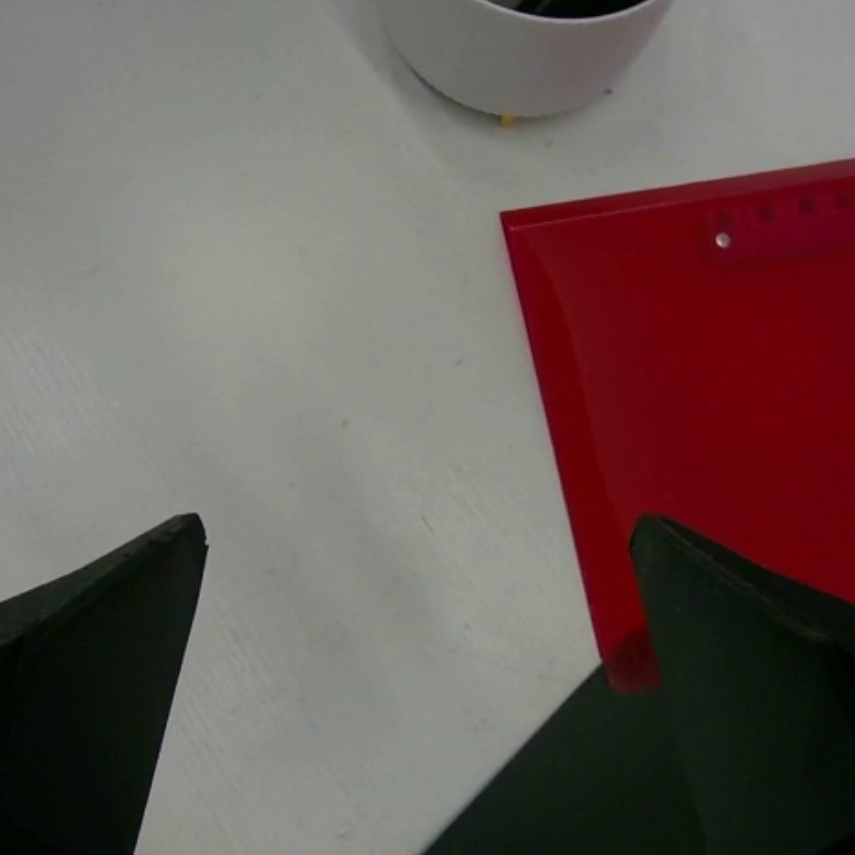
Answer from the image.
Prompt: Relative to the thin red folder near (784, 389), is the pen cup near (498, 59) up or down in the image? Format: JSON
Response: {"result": "up"}

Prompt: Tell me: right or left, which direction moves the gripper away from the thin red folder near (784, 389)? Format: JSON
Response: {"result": "left"}

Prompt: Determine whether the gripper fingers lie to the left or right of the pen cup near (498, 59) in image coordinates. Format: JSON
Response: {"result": "left"}

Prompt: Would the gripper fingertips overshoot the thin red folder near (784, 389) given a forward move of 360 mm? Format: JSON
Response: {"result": true}

